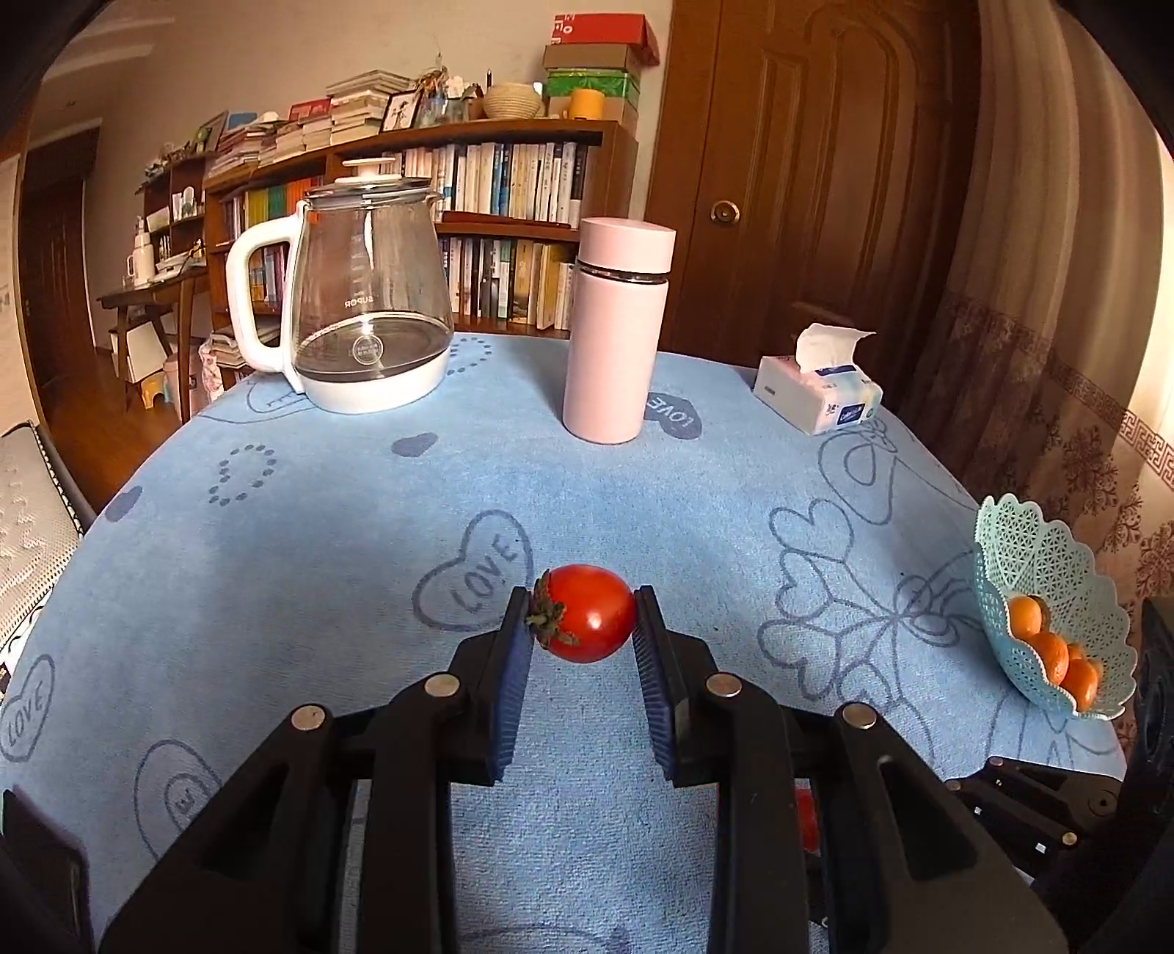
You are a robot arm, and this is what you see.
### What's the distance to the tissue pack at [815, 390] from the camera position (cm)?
38 centimeters

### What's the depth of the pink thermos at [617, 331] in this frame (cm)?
29 centimeters

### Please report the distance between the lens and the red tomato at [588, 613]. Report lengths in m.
0.11 meters

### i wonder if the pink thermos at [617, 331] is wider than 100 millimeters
No

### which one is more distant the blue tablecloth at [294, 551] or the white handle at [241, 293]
The white handle

